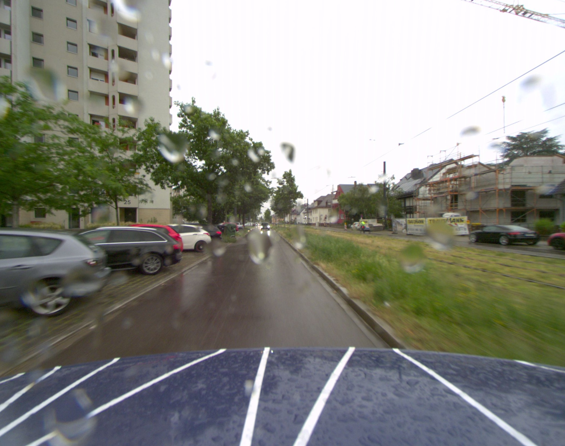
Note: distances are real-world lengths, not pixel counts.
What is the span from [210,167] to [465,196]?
3181cm

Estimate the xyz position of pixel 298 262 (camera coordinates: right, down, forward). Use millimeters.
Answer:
(575, 1568, 10089)

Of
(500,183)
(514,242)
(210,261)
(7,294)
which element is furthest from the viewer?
(500,183)

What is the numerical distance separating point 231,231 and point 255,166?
7.00 metres

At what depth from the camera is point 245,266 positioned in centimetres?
966

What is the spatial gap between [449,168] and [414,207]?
669 cm

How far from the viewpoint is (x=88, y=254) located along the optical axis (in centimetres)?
448

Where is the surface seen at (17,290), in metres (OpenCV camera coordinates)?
(-4.08, 1.04, 3.60)

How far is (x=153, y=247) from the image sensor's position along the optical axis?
24.0ft

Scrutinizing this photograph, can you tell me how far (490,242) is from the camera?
19.4 metres

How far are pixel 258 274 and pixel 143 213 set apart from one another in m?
28.2

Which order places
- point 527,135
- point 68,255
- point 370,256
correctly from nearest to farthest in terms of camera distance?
1. point 68,255
2. point 370,256
3. point 527,135

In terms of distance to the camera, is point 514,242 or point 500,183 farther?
point 500,183

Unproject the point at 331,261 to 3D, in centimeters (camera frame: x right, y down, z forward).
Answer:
(167, 133, 886)

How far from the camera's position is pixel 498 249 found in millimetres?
14420

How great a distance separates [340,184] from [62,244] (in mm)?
73571

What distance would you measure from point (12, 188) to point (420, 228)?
30.8m

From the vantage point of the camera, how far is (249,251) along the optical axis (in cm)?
1414

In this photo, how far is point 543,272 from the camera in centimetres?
849

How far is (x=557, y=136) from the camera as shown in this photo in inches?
2097

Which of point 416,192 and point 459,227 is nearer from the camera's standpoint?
point 459,227

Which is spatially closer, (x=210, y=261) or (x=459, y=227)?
(x=210, y=261)

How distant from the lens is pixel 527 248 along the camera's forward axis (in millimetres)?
15703
